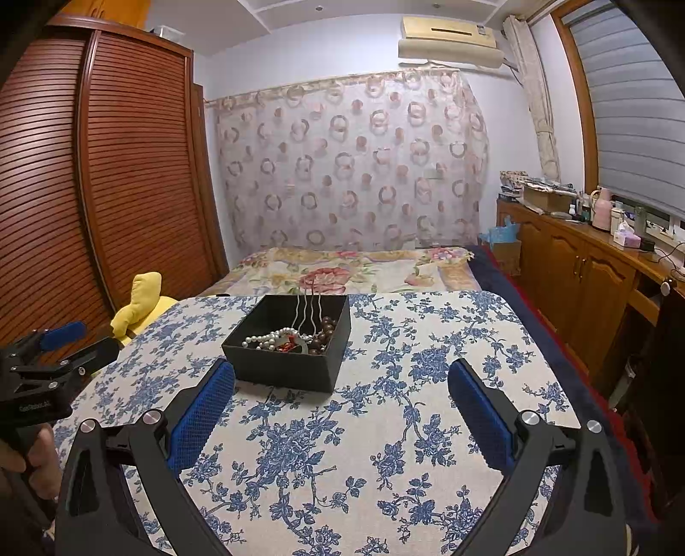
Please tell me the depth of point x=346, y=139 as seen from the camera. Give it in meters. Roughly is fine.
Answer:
around 1.88 m
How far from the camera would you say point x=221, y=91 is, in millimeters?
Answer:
around 1746 mm
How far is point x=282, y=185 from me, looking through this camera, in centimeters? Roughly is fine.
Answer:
around 209 cm
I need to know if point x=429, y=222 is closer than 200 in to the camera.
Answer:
yes
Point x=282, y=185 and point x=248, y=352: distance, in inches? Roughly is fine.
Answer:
around 82 in
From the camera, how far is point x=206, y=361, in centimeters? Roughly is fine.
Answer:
around 34 cm
